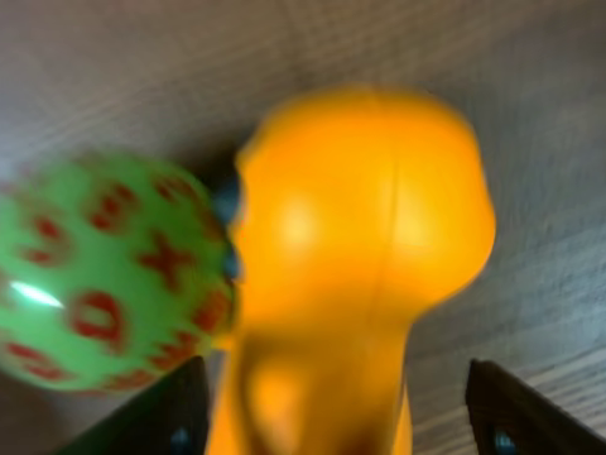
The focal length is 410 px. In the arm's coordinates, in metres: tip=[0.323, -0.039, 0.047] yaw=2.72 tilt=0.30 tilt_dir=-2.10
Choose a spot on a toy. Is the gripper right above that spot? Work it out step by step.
Toy: at (365, 229)
Where the gripper would land: (347, 376)
Gap right in the image ≈ 0.003 m
Gap up in the image ≈ 0.035 m
Image right, in the arm's axes = (cos(yaw), sin(yaw)) = (cos(2.72), sin(2.72)) = (-0.912, 0.409)
Image up, in the arm's axes = (-sin(yaw), cos(yaw)) = (-0.409, -0.912)
Move = gap right × image right + gap up × image up = 0.003 × (-0.912, 0.409) + 0.035 × (-0.409, -0.912) = (-0.017, -0.031) m
New position = tip + move = (0.323, -0.039) + (-0.017, -0.031) = (0.306, -0.070) m
Distance to move = √((-0.017)² + (-0.031)²) = 0.035 m
Lined up (within 0.02 m)? 0.035 ≥ 0.02, so no
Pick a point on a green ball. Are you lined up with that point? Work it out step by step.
Green ball: at (95, 292)
Where the gripper would land: (347, 376)
Gap right in the image ≈ -0.052 m
Gap up in the image ≈ 0.023 m
Image right, in the arm's axes = (cos(yaw), sin(yaw)) = (cos(2.72), sin(2.72)) = (-0.912, 0.409)
Image up, in the arm's axes = (-sin(yaw), cos(yaw)) = (-0.409, -0.912)
Move = gap right × image right + gap up × image up = -0.052 × (-0.912, 0.409) + 0.023 × (-0.409, -0.912) = (0.038, -0.042) m
New position = tip + move = (0.323, -0.039) + (0.038, -0.042) = (0.361, -0.081) m
Distance to move = √(0.038² + (-0.042)²) = 0.057 m
Lined up (within 0.02 m)? 0.057 ≥ 0.02, so no
